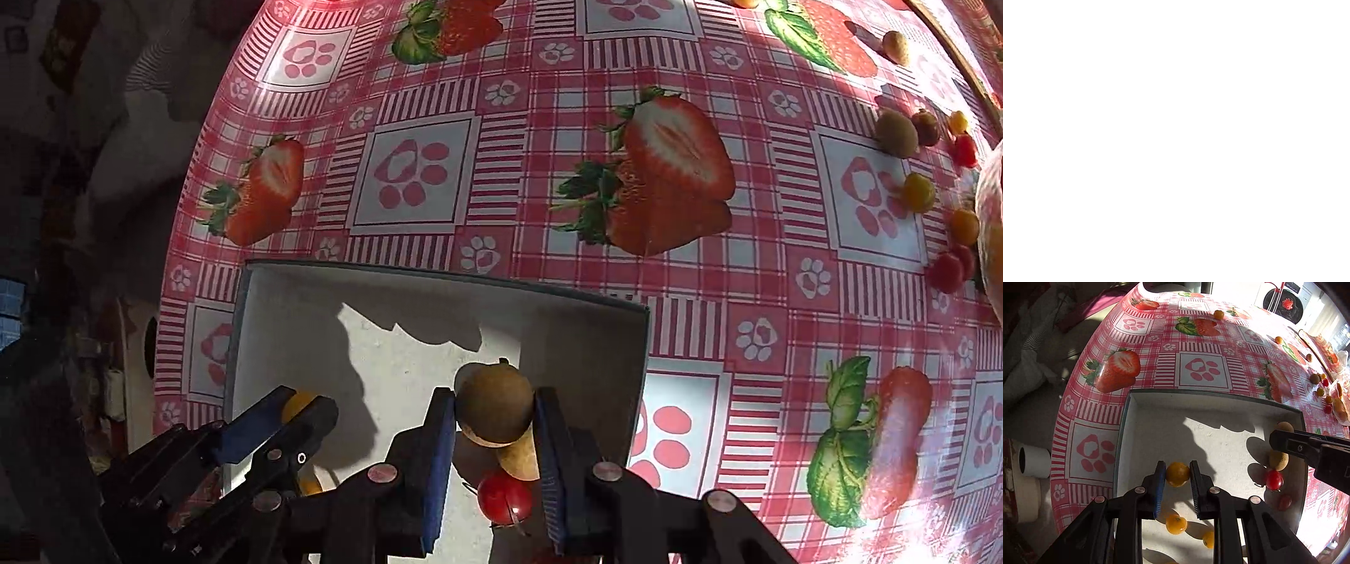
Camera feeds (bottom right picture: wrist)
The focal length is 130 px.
Query: What distance is the brown fruit at 1278,459 from the camera at?
Result: Approx. 11.5 cm.
Query: What distance is the yellow-orange fruit at 1177,473 from the camera at?
Result: Approx. 11.4 cm.
Query: What distance is pixel 1189,391 from the camera at?
Result: Approx. 12.4 cm.
Query: What distance is the shallow white tray at 1133,417 from the camera at?
Result: Approx. 13.9 cm.
Query: What distance is pixel 1100,452 from the camera at?
Result: Approx. 13.8 cm.
